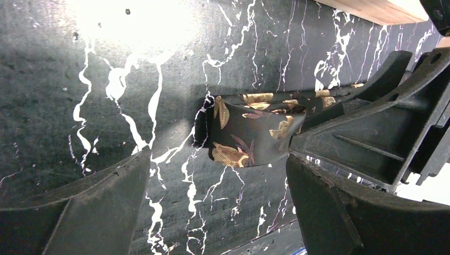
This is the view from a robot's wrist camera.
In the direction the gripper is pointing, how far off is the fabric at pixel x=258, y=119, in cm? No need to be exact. 3
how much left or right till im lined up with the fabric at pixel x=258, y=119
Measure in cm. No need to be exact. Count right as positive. 3
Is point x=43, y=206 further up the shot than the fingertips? no
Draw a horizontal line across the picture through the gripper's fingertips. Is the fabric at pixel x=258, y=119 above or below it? above
